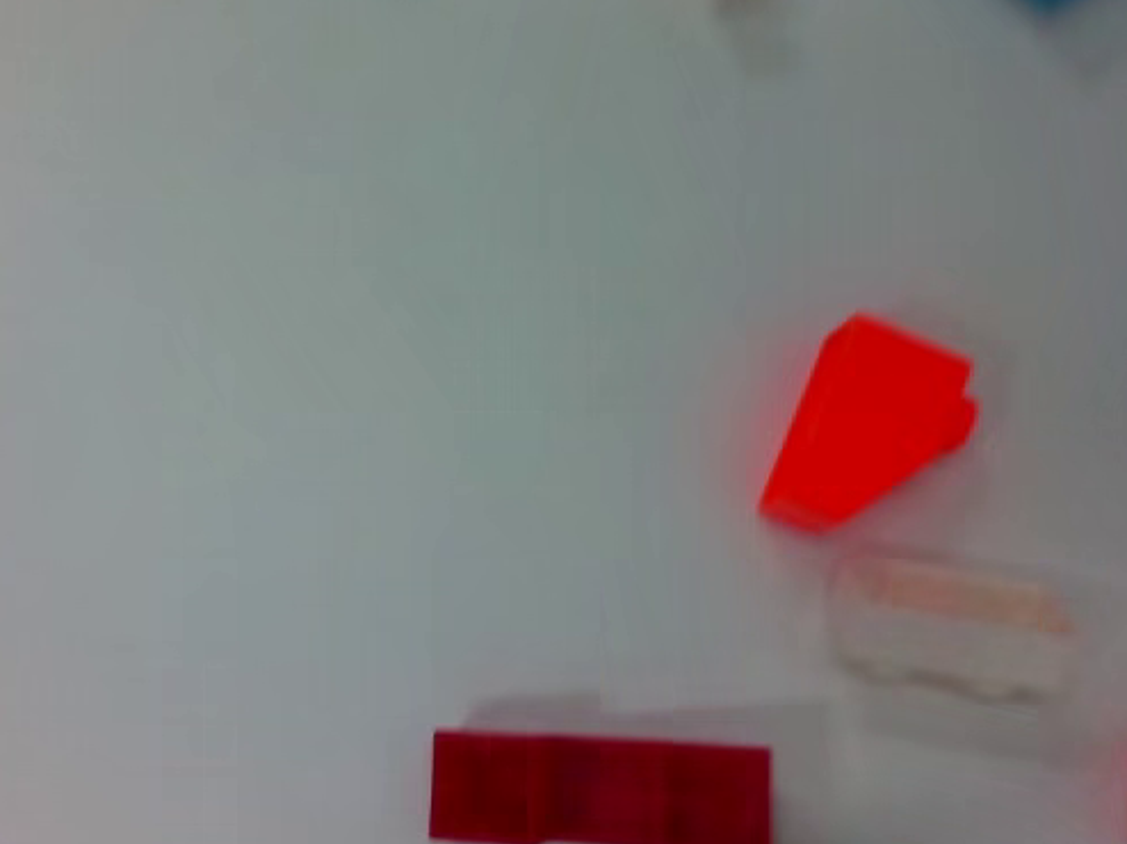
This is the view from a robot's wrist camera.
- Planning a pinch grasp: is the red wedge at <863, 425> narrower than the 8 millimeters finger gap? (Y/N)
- N
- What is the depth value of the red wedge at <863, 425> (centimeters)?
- about 20.2 centimeters
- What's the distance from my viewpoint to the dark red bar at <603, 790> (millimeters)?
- about 197 millimeters
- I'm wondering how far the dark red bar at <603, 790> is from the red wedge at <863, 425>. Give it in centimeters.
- about 6.5 centimeters
